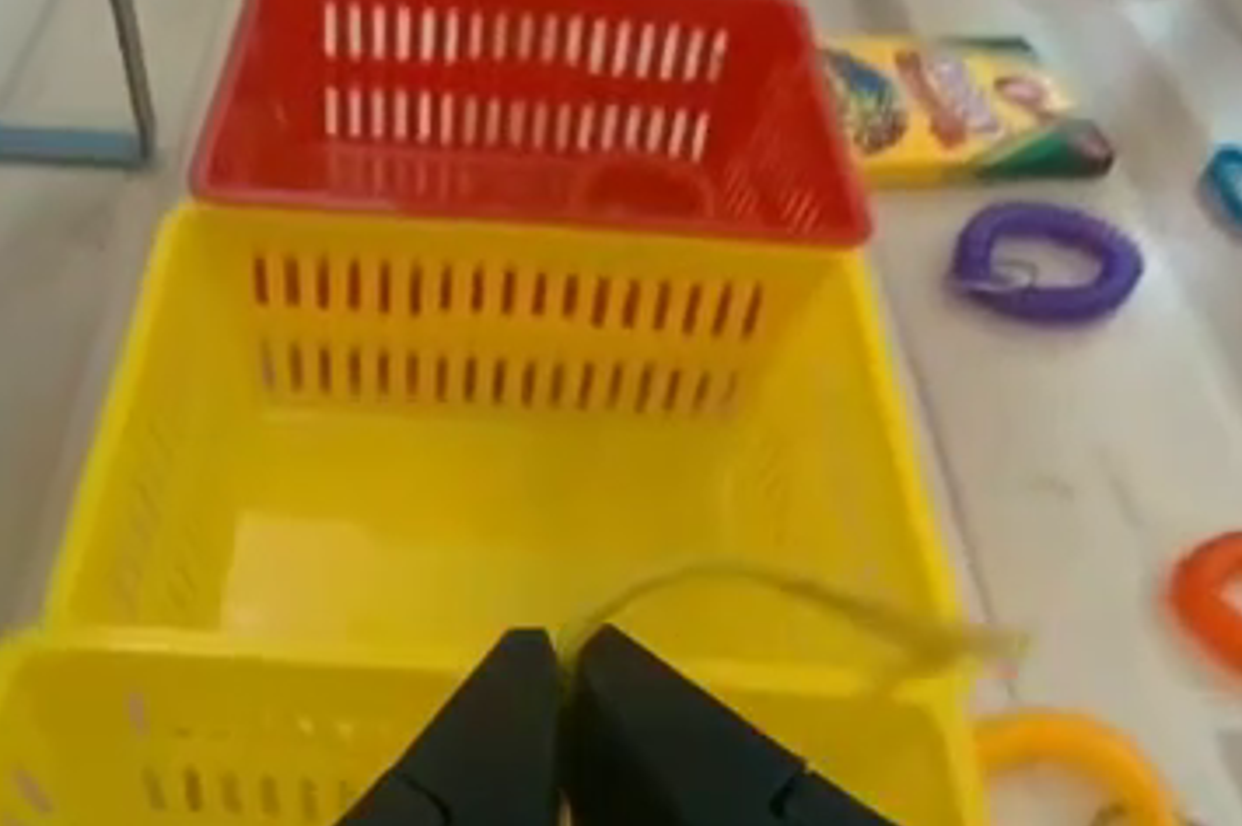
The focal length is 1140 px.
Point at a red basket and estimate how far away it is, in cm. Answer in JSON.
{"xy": [509, 96], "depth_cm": 33.9}
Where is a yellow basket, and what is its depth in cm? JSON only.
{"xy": [453, 421], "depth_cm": 28.5}
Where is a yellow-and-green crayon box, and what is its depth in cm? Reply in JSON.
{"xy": [960, 113], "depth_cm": 36.6}
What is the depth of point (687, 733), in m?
0.081
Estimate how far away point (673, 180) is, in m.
0.338
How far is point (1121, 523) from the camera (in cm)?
27.9
